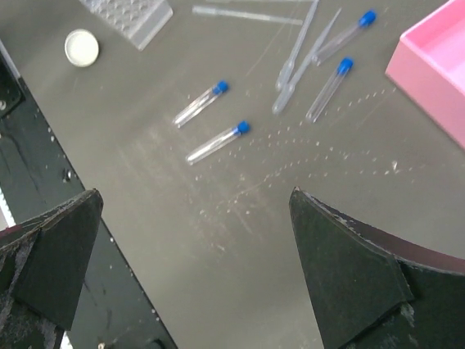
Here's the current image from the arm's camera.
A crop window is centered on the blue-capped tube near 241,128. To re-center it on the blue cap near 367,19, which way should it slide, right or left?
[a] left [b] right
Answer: b
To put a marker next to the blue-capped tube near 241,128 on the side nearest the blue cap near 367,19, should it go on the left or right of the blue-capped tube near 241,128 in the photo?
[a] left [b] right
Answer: b
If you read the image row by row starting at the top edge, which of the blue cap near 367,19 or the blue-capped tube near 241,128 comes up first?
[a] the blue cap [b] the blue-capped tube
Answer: a
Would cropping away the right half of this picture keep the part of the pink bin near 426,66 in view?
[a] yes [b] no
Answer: b
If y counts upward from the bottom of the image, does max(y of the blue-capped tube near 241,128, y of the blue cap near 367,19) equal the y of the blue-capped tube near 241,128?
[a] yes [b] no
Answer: b
